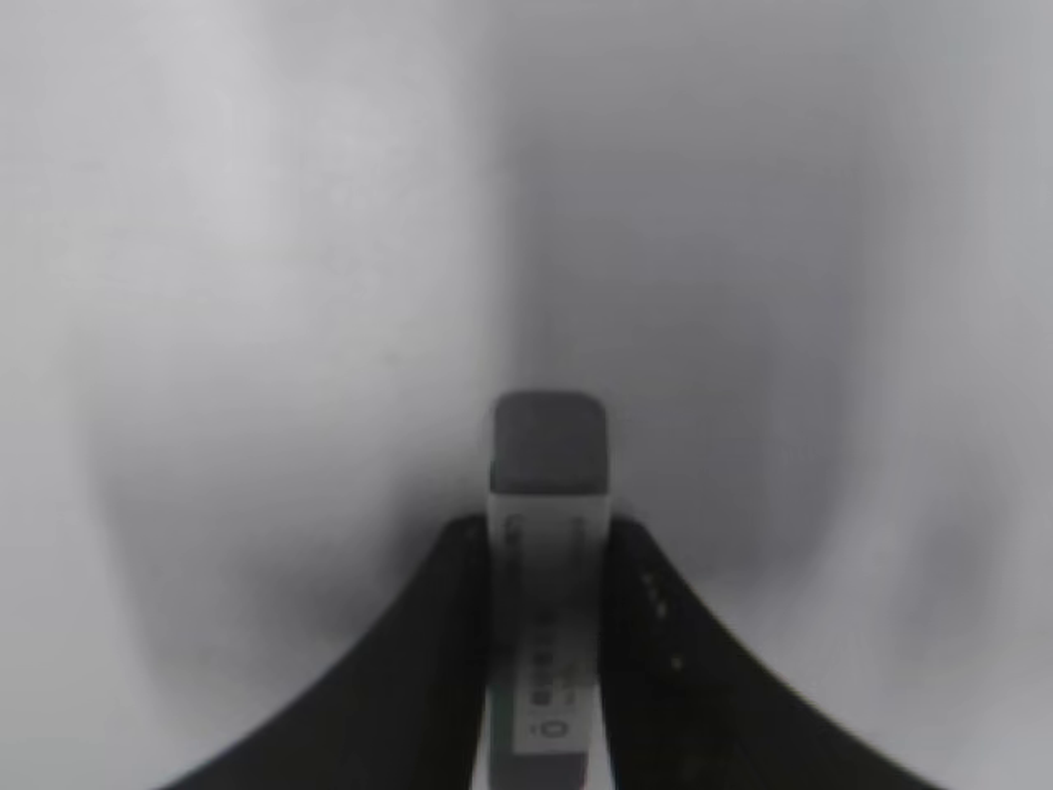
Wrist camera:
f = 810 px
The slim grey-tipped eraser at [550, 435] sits 10.7 centimeters from the camera.
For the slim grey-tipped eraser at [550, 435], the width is 1.5 centimeters.
